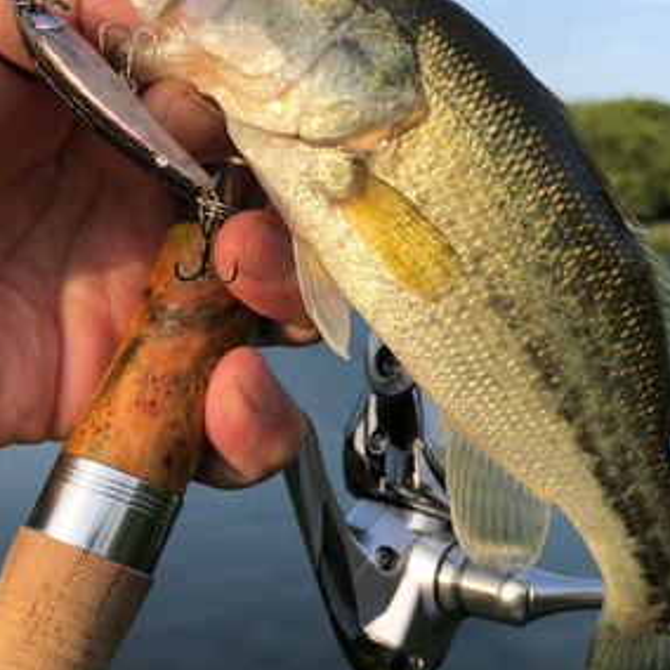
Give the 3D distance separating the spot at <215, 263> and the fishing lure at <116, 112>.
About 0.040 m
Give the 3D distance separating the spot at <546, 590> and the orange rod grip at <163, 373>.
About 0.134 m
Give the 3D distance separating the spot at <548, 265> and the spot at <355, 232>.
About 0.036 m
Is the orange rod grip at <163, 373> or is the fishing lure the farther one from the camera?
The orange rod grip
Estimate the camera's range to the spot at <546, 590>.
About 0.267 m
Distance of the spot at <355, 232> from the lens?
About 0.176 m
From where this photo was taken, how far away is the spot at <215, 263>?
About 0.191 m
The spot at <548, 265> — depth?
About 0.181 m
